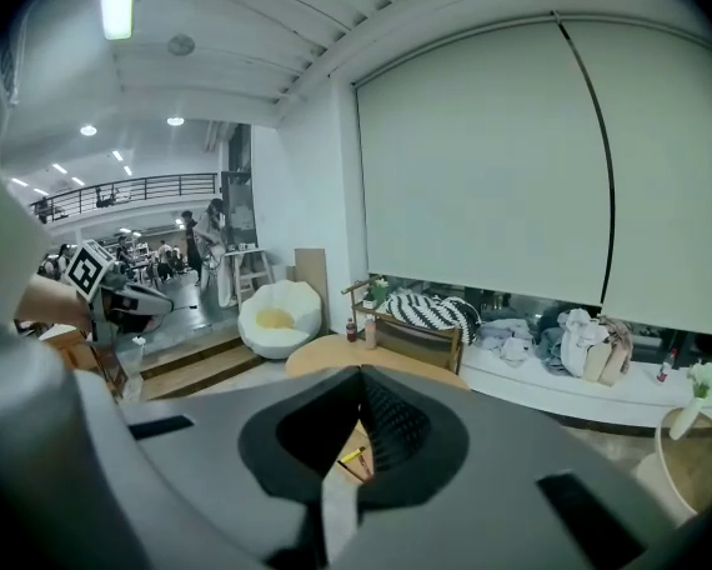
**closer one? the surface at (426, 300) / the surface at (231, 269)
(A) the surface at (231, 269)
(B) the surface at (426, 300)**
(B)

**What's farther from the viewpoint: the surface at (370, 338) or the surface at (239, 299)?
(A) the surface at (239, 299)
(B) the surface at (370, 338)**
(A)

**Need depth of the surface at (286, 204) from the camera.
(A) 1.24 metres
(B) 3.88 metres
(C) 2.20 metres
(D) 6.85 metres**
(C)

